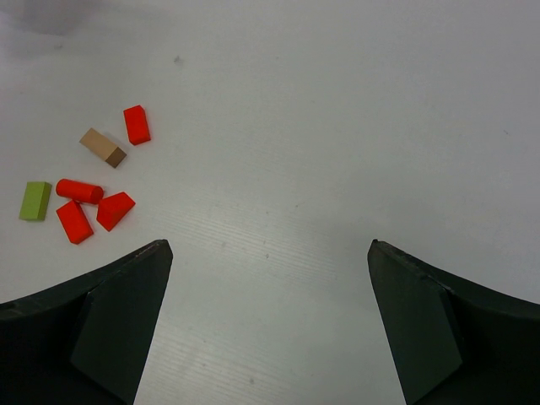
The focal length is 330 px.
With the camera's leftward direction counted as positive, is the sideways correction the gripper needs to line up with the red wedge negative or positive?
Positive
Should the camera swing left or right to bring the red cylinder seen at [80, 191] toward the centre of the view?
Left
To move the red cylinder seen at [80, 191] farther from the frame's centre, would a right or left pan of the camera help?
Right
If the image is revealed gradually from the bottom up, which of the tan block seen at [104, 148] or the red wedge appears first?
The red wedge
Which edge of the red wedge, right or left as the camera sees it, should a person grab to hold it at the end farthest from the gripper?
Left
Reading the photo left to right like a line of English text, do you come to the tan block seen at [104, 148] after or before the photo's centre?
Before
